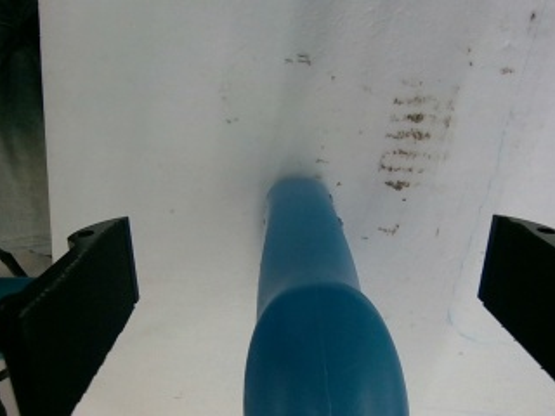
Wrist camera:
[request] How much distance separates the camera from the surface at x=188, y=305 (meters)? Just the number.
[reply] 0.287
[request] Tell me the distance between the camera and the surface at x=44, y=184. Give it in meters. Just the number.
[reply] 0.343
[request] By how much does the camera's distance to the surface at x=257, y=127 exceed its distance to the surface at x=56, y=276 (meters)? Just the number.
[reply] 0.178
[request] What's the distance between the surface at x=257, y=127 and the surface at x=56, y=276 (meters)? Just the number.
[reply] 0.191
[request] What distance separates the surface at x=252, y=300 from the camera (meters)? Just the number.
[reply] 0.286
